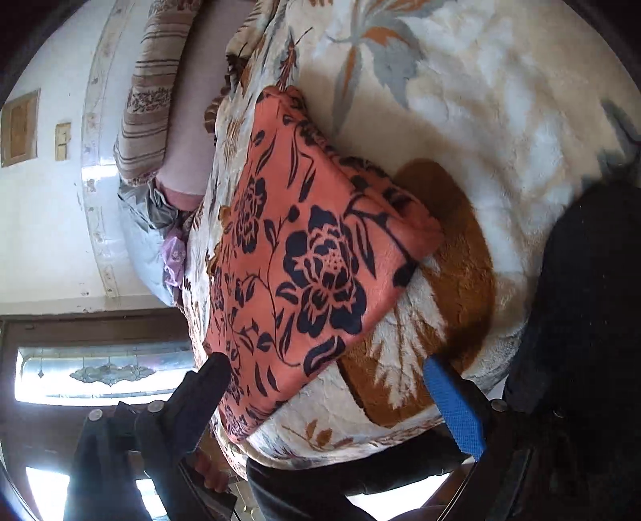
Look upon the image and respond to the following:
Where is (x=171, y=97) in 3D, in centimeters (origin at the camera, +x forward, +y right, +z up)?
(43.1, -41.7, 50.1)

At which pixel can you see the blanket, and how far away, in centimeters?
(481,99), 6.7 centimeters

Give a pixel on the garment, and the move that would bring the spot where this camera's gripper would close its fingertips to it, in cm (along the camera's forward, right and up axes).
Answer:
(303, 256), offset (1.7, -1.3, 5.1)

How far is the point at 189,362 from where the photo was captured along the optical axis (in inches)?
47.61

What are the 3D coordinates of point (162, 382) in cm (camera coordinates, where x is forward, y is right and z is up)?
(104.7, -87.9, -54.7)

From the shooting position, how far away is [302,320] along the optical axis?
0.505 ft

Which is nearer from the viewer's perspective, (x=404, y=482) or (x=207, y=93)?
(x=404, y=482)

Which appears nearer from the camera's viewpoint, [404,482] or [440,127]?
[440,127]

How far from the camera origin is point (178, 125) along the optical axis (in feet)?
1.64

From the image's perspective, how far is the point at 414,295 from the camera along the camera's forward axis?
0.393 feet

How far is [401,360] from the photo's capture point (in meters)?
0.13

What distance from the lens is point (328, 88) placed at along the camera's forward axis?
15.2cm

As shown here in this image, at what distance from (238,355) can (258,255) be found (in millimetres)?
127

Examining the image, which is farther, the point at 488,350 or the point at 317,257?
the point at 317,257

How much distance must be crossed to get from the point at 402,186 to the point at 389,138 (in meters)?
0.03

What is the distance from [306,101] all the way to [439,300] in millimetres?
202

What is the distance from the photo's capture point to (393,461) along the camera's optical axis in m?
0.39

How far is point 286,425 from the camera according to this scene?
0.802 ft

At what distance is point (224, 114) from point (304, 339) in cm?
61.7
